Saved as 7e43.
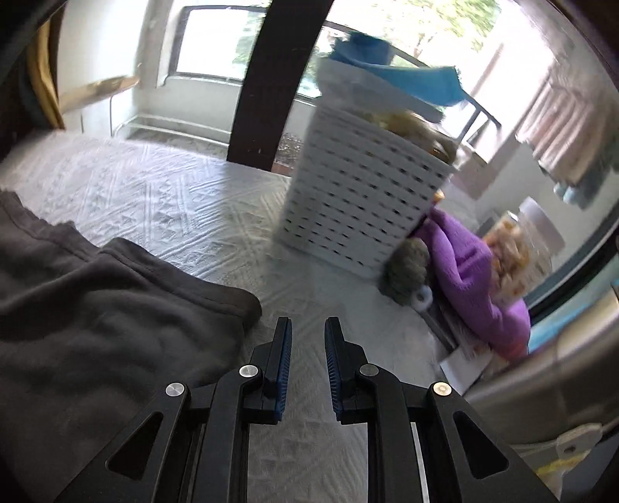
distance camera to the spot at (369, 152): 0.12 meters
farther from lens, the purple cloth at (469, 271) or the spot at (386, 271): the spot at (386, 271)
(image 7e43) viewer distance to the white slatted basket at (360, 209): 0.15 meters
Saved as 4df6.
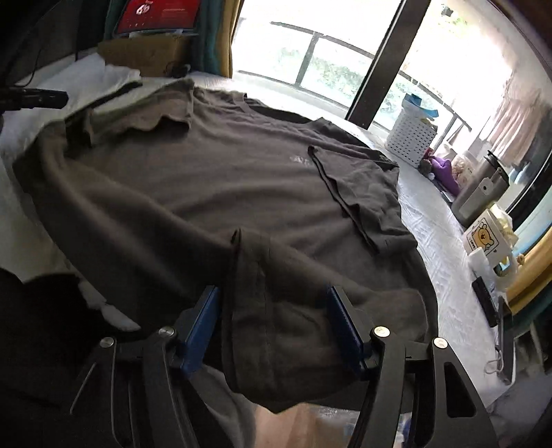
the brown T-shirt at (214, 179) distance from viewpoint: 0.19 meters
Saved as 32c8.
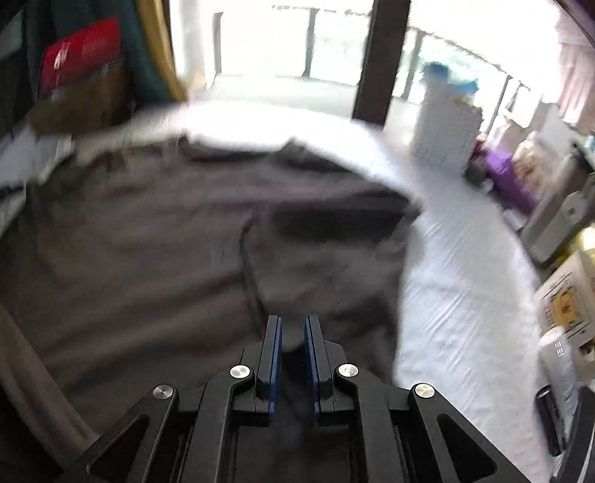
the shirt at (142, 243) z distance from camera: 0.20 meters
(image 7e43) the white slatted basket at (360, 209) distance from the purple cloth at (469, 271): 0.10 meters
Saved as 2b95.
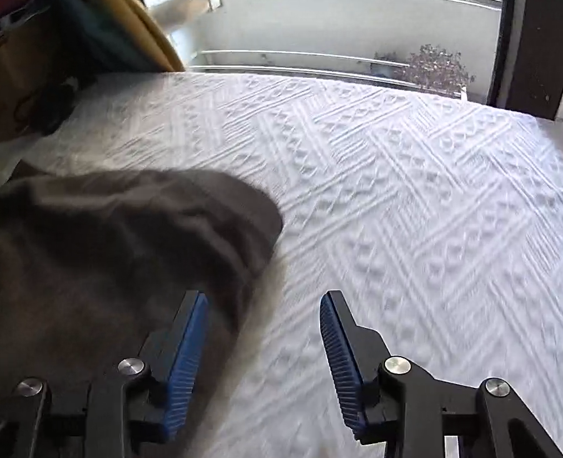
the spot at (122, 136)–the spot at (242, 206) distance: 0.19 meters
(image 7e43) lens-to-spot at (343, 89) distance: 0.10 meters
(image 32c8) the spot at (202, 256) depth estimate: 0.19 meters
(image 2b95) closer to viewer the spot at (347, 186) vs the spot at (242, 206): the spot at (242, 206)
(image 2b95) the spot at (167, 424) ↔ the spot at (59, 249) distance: 0.16 meters
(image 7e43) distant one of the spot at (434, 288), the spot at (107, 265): the spot at (434, 288)
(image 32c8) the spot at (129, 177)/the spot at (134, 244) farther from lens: the spot at (129, 177)
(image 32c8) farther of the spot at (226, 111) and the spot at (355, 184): the spot at (226, 111)
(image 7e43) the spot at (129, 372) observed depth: 0.09 meters
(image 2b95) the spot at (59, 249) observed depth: 0.18 meters
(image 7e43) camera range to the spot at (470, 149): 1.29 meters
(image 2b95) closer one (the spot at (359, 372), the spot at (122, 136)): the spot at (359, 372)
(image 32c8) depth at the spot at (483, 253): 0.22 meters
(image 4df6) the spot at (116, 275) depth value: 0.10 meters
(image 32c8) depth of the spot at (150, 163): 0.28 meters
